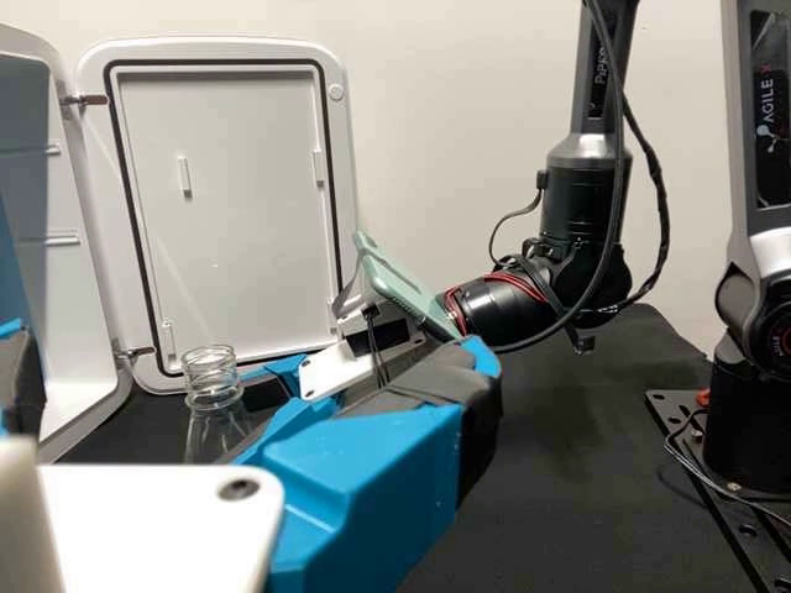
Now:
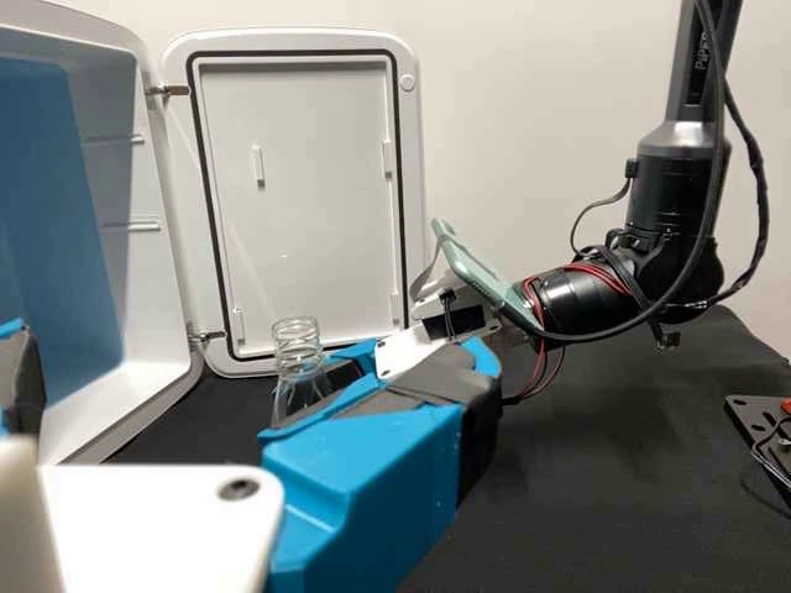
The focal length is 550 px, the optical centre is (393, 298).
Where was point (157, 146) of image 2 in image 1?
[74, 157]
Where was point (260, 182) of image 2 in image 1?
[186, 192]
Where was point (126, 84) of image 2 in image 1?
[39, 94]
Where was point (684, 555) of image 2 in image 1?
[602, 548]
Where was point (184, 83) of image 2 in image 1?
[102, 92]
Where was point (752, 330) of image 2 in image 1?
[672, 324]
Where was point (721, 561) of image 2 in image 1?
[636, 552]
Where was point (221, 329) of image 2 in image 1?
[150, 344]
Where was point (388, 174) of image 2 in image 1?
[320, 184]
